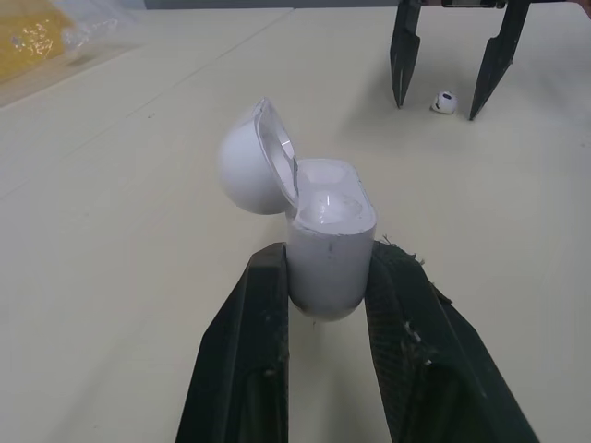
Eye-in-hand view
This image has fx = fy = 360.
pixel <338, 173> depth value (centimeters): 9.2
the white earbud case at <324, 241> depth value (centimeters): 7.6
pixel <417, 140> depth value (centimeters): 24.1
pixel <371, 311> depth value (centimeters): 8.0
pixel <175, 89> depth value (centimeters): 35.4
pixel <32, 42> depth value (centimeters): 41.7
